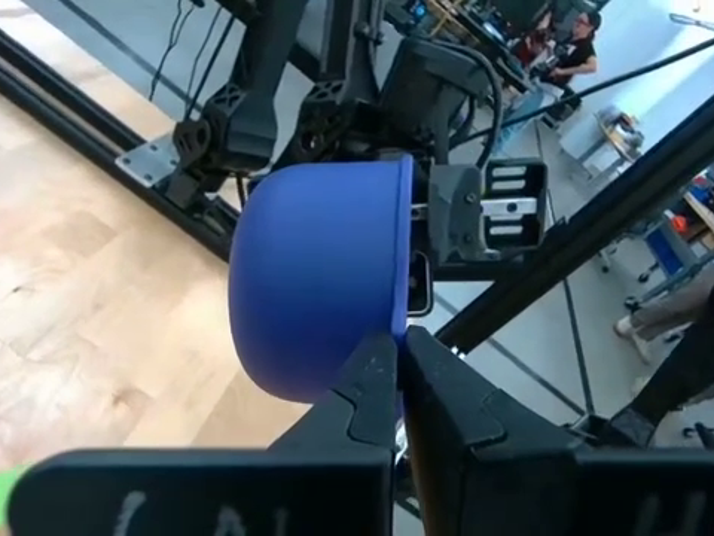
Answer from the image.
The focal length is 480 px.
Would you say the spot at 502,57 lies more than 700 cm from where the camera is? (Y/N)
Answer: N
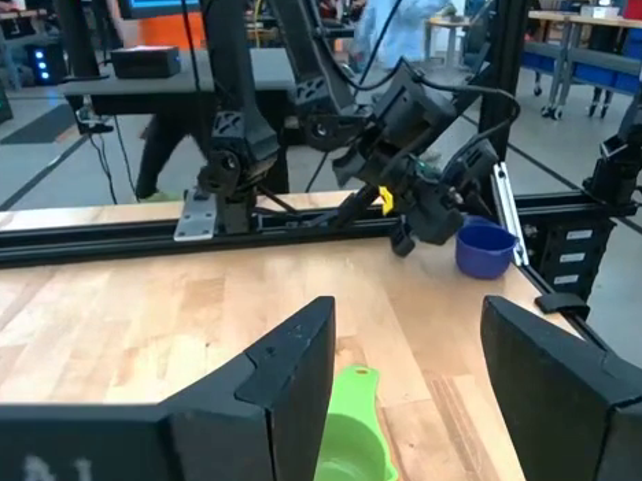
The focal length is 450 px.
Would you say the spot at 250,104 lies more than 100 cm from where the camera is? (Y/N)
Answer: N
